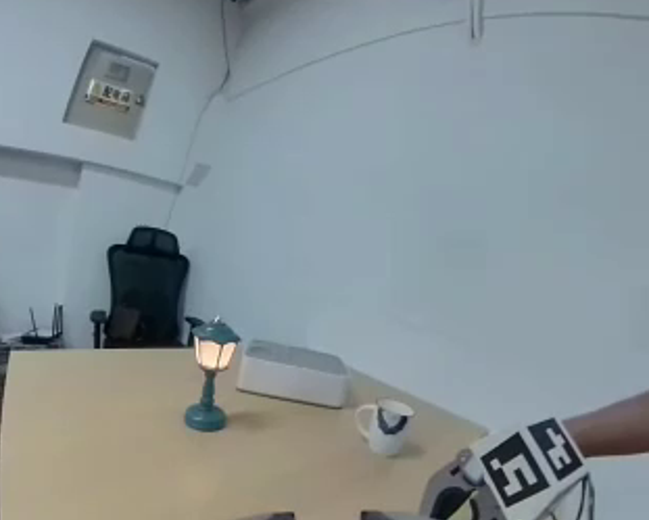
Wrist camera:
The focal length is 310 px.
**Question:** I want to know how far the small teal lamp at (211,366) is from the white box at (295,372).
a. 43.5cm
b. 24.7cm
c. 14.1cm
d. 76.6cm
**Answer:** b. 24.7cm

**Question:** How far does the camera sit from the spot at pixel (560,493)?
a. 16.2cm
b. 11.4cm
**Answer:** a. 16.2cm

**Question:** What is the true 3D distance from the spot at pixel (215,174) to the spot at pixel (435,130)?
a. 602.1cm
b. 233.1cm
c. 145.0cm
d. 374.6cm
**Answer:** c. 145.0cm

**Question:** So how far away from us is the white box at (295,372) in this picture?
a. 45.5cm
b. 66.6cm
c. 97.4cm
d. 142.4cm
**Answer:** b. 66.6cm

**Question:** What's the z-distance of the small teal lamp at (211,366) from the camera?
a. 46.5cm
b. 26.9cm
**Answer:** a. 46.5cm

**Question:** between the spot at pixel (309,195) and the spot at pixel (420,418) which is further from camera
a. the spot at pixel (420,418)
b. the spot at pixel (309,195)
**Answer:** b. the spot at pixel (309,195)

